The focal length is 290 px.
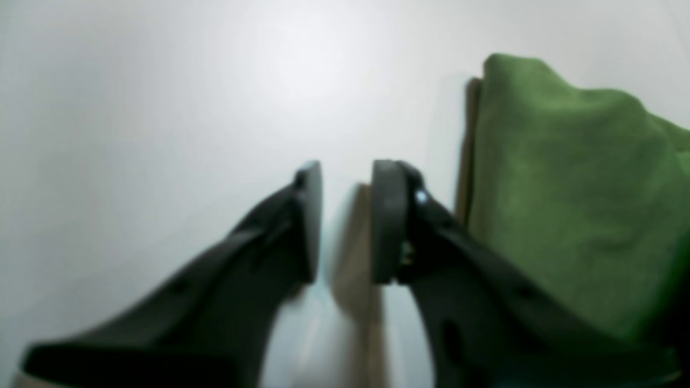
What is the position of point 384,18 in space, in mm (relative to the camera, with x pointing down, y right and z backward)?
(-83, 15, -136)

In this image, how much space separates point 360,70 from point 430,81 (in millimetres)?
36

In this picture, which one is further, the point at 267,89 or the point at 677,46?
the point at 677,46

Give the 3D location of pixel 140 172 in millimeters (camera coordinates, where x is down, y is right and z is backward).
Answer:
(-9, -79, -109)

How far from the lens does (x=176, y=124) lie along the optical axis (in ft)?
0.369

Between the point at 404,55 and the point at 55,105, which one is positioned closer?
the point at 55,105

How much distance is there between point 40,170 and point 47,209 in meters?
0.014

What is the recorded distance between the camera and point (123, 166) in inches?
4.23

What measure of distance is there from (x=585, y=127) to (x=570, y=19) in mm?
69

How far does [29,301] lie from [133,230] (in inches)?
1.53

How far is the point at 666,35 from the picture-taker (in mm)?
191

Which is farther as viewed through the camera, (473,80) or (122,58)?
(473,80)

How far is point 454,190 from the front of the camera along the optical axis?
0.145 metres

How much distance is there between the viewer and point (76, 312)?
0.334 ft

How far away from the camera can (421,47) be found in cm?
14.1

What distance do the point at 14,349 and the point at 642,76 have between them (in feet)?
1.111

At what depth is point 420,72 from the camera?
14.0 centimetres

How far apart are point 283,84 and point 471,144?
96mm

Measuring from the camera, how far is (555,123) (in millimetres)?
151

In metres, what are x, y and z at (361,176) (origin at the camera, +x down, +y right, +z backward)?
(-0.009, 0.005, -0.132)

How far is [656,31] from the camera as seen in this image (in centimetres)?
18.8
